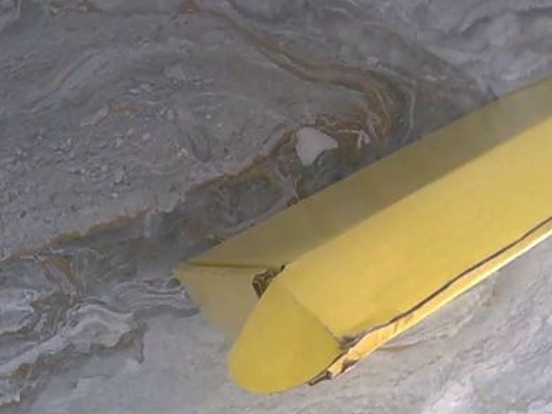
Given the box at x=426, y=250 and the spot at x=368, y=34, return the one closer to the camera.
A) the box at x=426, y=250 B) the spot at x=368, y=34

A

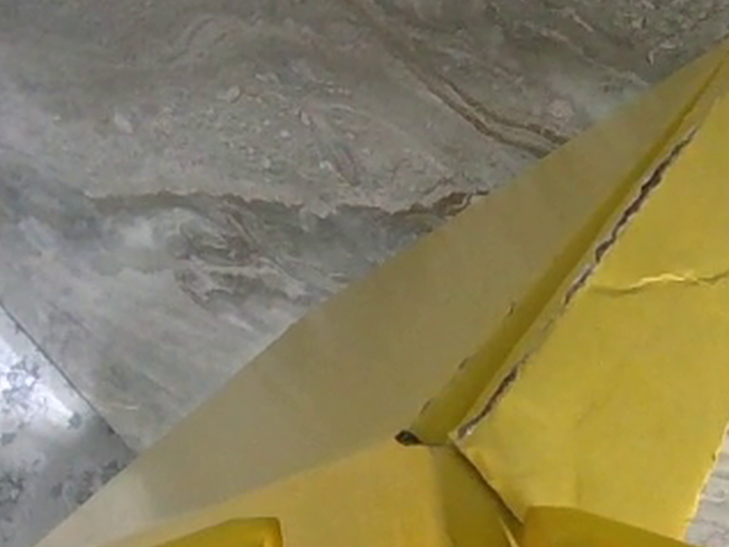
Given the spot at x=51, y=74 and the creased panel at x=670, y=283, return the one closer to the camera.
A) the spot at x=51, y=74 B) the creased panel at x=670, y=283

B

